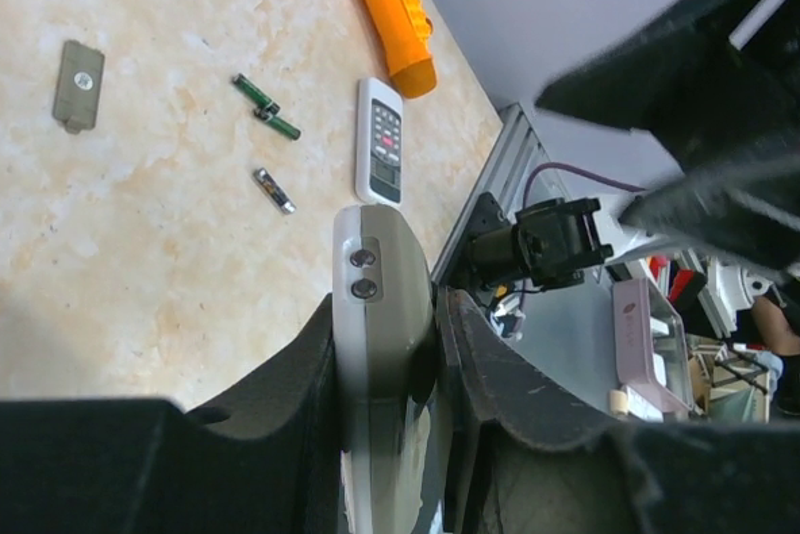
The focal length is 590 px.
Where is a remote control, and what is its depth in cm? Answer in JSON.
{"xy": [380, 103], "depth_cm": 58.4}
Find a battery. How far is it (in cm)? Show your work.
Location: (261, 173)
Opposite edges: (257, 170), (292, 213)
Size in the image = √((292 − 257)² + (213 − 170)²) = 55 px
True size ≈ 4.4 cm
Depth = focal length × true size / size in the image = 590 × 4.4 / 55 = 47.2 cm
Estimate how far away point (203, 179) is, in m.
0.421
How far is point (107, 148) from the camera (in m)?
0.371
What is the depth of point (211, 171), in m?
0.429
